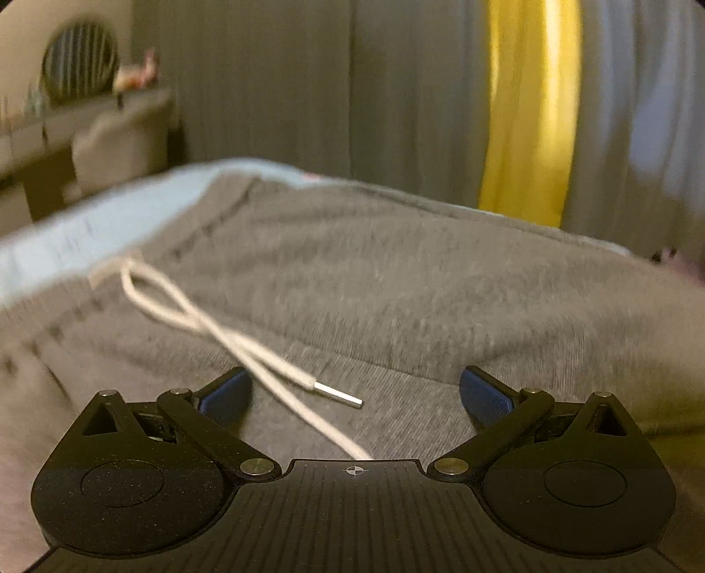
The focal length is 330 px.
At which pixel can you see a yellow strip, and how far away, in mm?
[528,110], 826 mm

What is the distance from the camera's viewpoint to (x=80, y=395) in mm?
112

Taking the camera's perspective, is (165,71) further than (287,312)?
Yes

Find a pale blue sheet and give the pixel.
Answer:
(66,237)

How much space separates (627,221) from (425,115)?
0.795 metres

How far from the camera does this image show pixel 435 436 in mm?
119

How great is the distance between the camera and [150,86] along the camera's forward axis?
1.144m

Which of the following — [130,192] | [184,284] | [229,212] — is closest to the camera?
[184,284]

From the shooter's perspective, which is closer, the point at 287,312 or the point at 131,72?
the point at 287,312

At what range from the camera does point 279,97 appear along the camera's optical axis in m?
1.032

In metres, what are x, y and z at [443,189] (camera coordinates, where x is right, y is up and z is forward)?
(0.293, 0.361, 1.050)

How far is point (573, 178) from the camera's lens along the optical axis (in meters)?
0.848

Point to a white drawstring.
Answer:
(212, 326)

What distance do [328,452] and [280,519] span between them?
0.225 ft

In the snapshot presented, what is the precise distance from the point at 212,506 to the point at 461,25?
3.851 ft

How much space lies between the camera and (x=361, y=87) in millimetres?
940

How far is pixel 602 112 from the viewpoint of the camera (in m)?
0.696

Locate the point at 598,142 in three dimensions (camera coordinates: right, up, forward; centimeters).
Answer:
(75.8, 48.5, 75.1)

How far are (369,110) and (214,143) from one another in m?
0.703

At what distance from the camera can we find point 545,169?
2.902 feet
